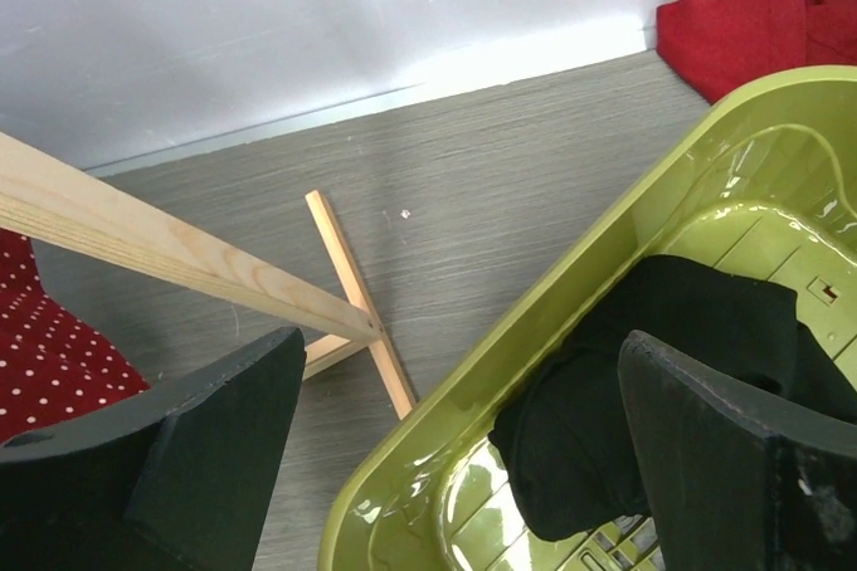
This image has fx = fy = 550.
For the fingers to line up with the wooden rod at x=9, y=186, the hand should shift 128 millimeters left.
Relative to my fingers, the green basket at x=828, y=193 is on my right.
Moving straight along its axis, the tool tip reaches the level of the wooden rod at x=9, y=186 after 37 millimeters.
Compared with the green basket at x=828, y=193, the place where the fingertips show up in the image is lower.
